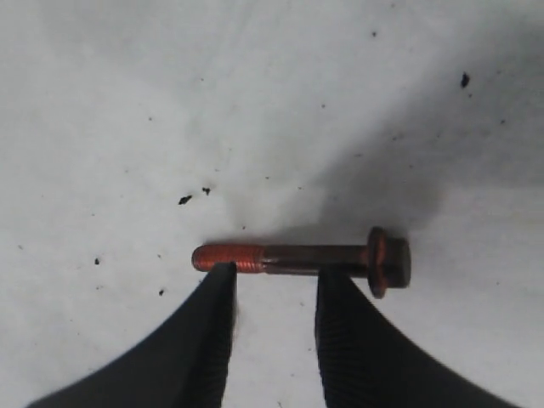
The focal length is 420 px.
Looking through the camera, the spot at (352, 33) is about 0.110 meters away.
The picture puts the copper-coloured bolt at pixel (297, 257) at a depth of 0.135 meters.
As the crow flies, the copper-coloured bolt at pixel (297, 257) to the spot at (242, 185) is 0.030 meters.
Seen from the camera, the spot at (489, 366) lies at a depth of 0.136 meters.
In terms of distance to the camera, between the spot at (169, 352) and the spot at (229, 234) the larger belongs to the spot at (229, 234).
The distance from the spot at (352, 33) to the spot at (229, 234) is 0.078 meters.
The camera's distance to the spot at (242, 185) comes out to 0.139 meters.
